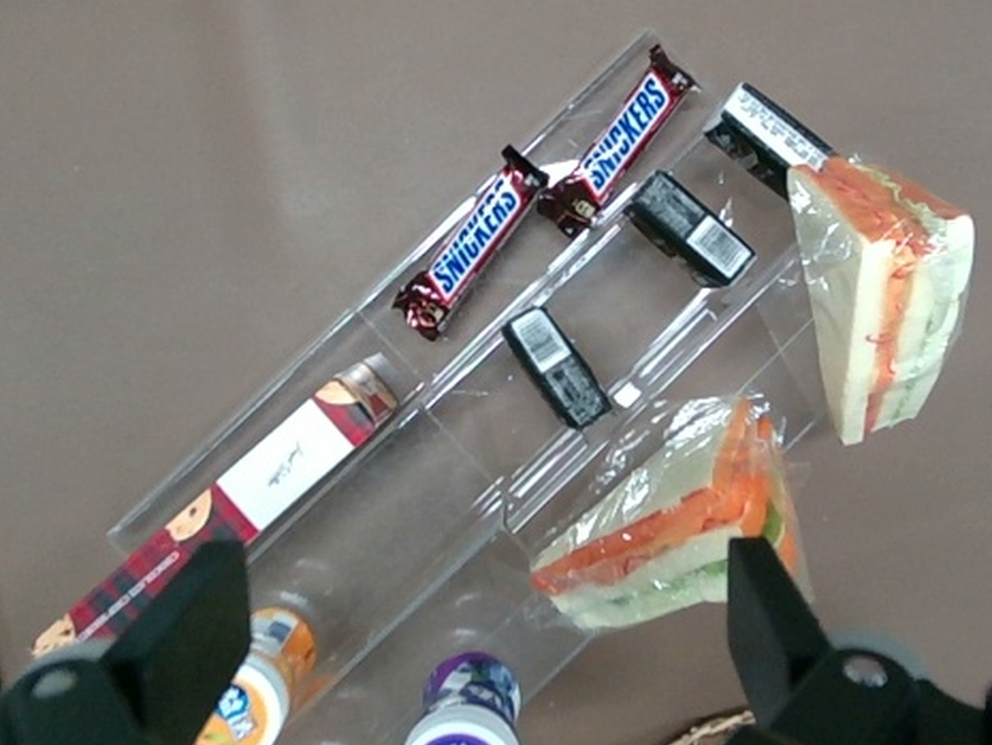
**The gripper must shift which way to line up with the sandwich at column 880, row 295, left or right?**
right

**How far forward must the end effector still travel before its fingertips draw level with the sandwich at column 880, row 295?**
21.1 centimeters

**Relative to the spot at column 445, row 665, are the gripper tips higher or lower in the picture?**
higher

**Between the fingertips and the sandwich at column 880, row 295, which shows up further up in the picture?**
the sandwich at column 880, row 295

